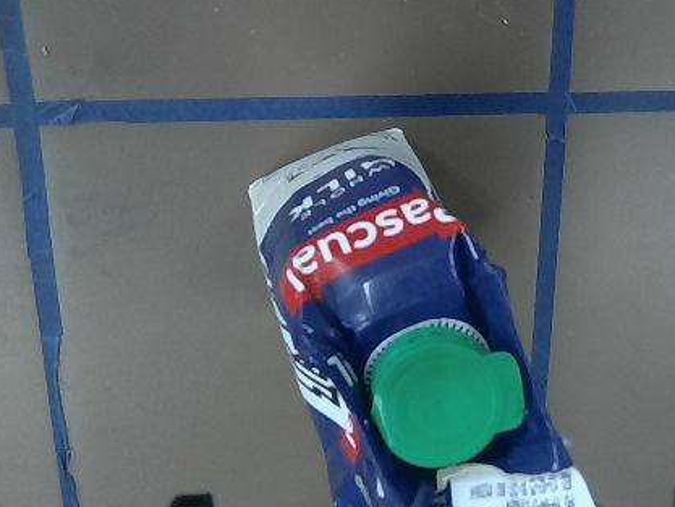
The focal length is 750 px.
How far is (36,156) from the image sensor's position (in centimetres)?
33.0

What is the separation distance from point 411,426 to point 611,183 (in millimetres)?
233

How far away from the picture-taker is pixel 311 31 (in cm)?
32.3

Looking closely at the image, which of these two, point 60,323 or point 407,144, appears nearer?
point 407,144

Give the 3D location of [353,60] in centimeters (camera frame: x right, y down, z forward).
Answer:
(0.7, -8.5, 32.8)

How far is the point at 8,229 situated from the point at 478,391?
248mm

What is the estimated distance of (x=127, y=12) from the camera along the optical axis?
0.314 meters

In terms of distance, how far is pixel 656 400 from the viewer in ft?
1.314

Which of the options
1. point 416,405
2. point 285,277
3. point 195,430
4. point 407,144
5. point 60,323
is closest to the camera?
point 416,405

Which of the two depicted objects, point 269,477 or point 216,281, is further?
point 269,477

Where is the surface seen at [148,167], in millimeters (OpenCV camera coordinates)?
(-83, -38, 335)

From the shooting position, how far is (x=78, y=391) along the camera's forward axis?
366mm

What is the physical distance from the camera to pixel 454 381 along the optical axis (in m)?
0.168

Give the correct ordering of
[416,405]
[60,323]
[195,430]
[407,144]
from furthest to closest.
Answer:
1. [195,430]
2. [60,323]
3. [407,144]
4. [416,405]

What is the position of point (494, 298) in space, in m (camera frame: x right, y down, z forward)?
(0.037, 0.011, 0.173)

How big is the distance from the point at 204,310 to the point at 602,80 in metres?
0.216

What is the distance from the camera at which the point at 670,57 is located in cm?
34.1

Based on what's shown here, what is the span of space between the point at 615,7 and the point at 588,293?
0.141 meters

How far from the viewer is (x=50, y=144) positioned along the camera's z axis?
329 millimetres

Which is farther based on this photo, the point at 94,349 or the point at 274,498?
the point at 274,498

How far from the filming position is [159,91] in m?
0.326

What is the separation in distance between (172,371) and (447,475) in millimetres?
215

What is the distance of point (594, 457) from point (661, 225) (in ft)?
0.442
